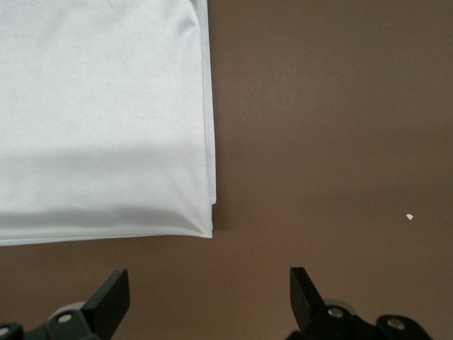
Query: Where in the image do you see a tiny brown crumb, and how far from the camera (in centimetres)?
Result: This image doesn't seem to have a tiny brown crumb in it.
